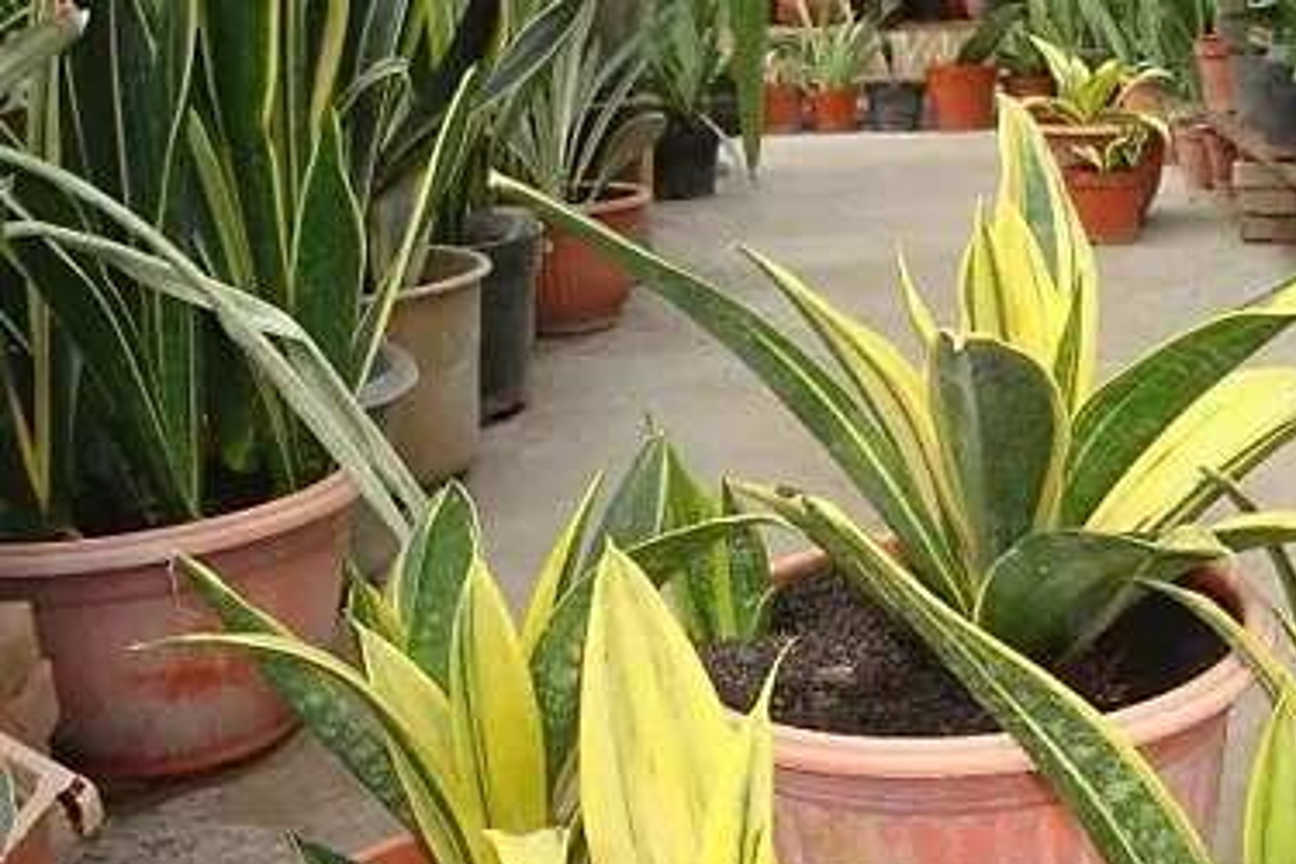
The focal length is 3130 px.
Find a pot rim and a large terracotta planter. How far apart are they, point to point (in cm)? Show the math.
Pot rim: at (1003, 744), depth: about 181.1 cm
Large terracotta planter: at (986, 844), depth: about 184.6 cm
Difference in the image plane: about 6.0 cm
Depth difference = 184.6 - 181.1 = 3.5 cm
Straight-line distance = sqrt(difference in the image plane^2 + depth difference^2) = sqrt(6.0^2 + 3.5^2) = 6.9 cm
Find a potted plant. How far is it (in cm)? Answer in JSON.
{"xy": [1003, 547], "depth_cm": 188.8}
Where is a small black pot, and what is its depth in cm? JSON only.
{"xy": [506, 305], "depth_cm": 363.9}
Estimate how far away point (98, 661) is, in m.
2.488
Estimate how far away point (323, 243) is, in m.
2.504
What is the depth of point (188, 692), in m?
2.531
